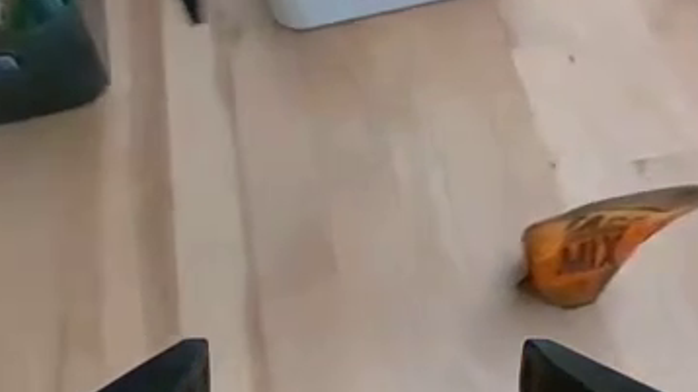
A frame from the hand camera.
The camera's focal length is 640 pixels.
- To get the orange spice packet located at (581, 242) out of the picture by the shortest sideways route, do I slide it left or right?
= right
- If the camera were level and pointing due south, would the orange spice packet located at (581, 242) be toward the east or west?
= west
